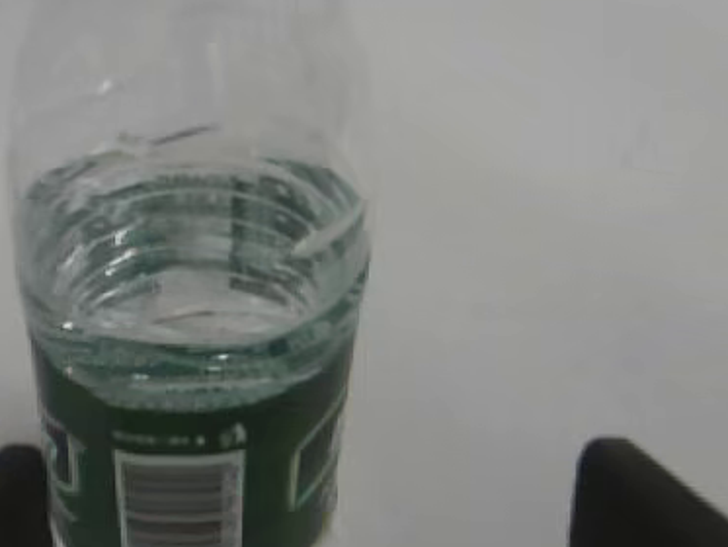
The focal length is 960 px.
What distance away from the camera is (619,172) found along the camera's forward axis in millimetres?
356

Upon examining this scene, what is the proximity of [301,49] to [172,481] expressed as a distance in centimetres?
28.0

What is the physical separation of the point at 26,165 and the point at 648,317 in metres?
0.209

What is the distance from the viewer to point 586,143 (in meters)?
0.370

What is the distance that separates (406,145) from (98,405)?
22.4 cm

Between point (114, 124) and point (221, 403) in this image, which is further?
point (114, 124)

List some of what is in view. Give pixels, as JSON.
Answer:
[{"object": "bottle", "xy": [192, 303]}]

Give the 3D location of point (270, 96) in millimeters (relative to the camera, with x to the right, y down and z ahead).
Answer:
(-37, -70, 374)

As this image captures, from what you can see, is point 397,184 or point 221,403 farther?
point 397,184

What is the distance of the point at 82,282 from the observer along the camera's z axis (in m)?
0.149

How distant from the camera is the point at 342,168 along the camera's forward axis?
34.0 centimetres

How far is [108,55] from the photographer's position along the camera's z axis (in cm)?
38.4

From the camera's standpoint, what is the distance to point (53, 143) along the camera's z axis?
13.14 inches

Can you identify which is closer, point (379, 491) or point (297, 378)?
point (297, 378)

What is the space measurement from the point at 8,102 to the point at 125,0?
0.322ft

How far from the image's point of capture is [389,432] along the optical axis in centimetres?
25.0

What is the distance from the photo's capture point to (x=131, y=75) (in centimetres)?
37.5

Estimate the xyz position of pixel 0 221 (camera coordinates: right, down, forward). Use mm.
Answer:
(-115, -16, 297)
